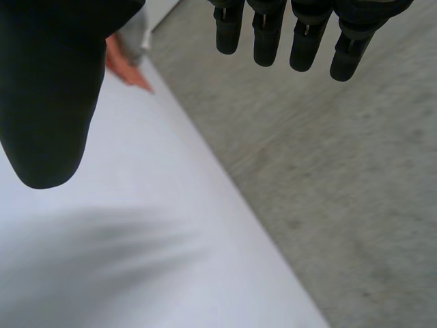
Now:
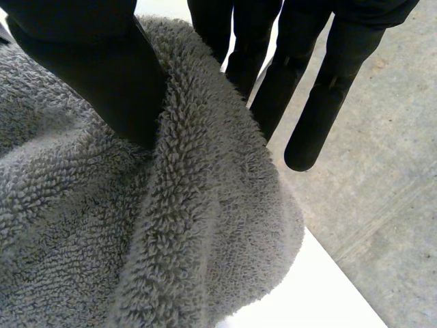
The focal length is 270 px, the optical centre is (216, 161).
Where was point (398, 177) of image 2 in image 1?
[285, 106]
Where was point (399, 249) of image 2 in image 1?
[275, 162]
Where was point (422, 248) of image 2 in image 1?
[290, 161]
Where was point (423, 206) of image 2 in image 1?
[296, 130]
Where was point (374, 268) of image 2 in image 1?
[256, 177]
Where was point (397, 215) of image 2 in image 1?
[278, 136]
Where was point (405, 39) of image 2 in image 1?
out of view
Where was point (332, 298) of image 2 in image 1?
[221, 192]
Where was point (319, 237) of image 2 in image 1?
[217, 153]
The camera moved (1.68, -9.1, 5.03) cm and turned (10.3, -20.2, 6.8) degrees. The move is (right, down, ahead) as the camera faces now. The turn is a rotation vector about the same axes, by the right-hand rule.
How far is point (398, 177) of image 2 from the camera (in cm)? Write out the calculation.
Match in image 1: (285, 106)
Lens distortion: small
With the camera's turn undone = (285, 106) rotated by (-10.3, 20.2, -6.8) degrees = (393, 136)
Shift in y = 136 − 177 = -41 px
Pixels from centre = 136 − 161 = -25 px
Depth = (focal length × move down − pixels from centre × move ahead) / shift = (270 × (-9.1) − (-25) × 5.03) / (-41) = (-2457 − (-125.75)) / (-41) = -2331.25 / (-41) = 56.9 cm
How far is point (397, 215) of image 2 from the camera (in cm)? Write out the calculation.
Match in image 1: (278, 136)
Lens distortion: small
With the camera's turn undone = (278, 136) rotated by (-10.3, 20.2, -6.8) degrees = (391, 170)
Shift in y = 170 − 215 = -45 px
Pixels from centre = 170 − 161 = 9 px
Depth = (focal length × move down − pixels from centre × move ahead) / shift = (270 × (-9.1) − 9 × 5.03) / (-45) = (-2457 − 45.27) / (-45) = -2502.27 / (-45) = 55.6 cm
